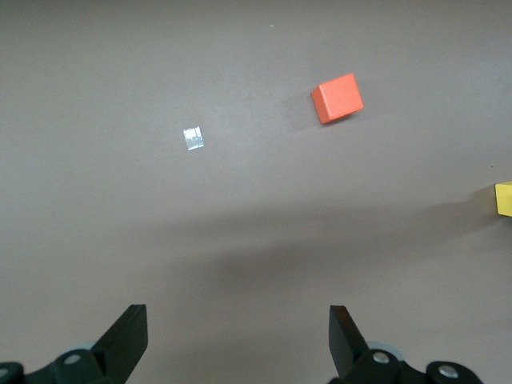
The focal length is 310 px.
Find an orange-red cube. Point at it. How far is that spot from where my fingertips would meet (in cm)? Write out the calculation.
Where the fingertips would meet: pixel (239, 312), depth: about 16.4 cm
Orange-red cube: pixel (337, 98), depth: about 41.1 cm
Forward = object depth - fingertip depth = 41.1 - 16.4 = 24.7 cm
Right of the fingertips: about 11.5 cm
Down from the fingertips: about -19.2 cm
Distance = sqrt(forward^2 + right^2 + down^2) = sqrt(24.7^2 + 11.5^2 + (-19.2)^2) = 33.3 cm
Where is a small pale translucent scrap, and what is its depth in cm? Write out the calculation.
Pixel: (193, 135)
Edges: (191, 128), (196, 148)
Span in pixels = sqrt((196 - 191)^2 + (148 - 128)^2) = 21 px
Actual span: about 3.0 cm
Distance = focal length * actual span / span in pixels = 310 * 3.0 / 21 = 44.3 cm
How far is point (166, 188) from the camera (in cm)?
45.9
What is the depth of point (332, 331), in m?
0.141
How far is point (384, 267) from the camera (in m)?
0.491
